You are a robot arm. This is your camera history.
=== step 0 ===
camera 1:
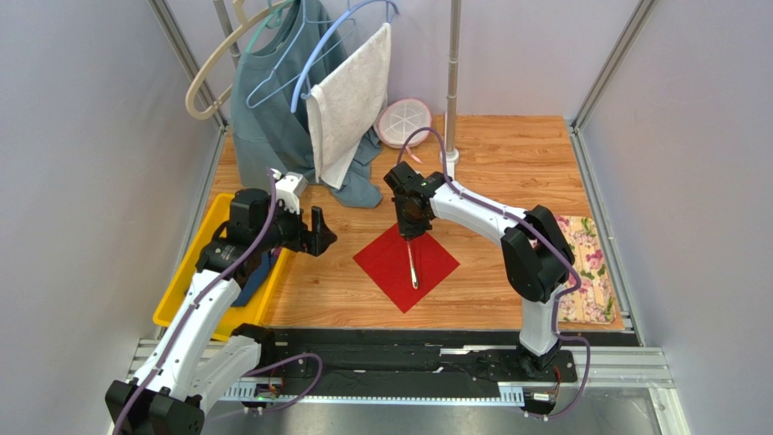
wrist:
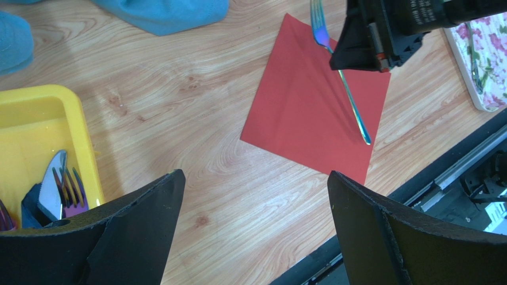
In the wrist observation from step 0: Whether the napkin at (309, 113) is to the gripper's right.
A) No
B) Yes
B) Yes
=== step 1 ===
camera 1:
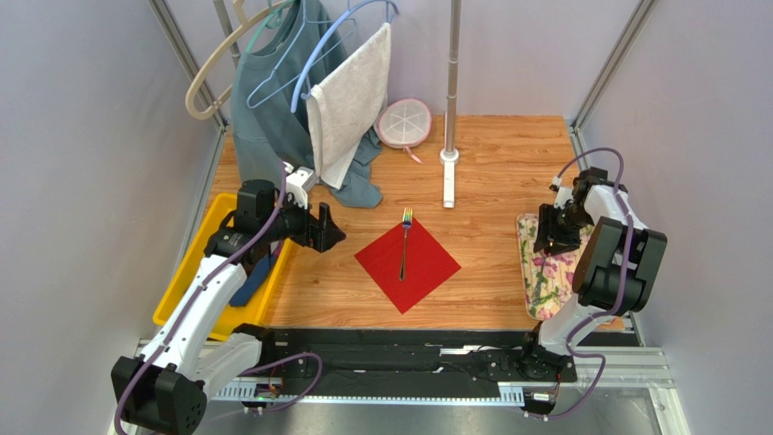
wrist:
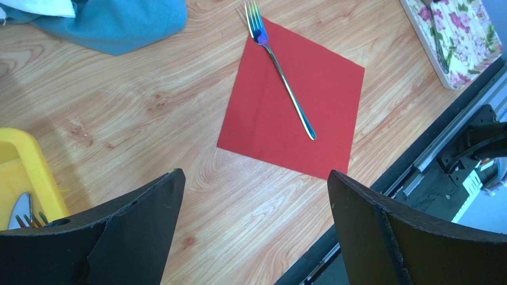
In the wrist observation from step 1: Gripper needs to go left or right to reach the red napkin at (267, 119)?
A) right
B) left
A) right
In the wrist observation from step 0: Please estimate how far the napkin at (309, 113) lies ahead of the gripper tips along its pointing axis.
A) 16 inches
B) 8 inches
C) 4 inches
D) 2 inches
B) 8 inches
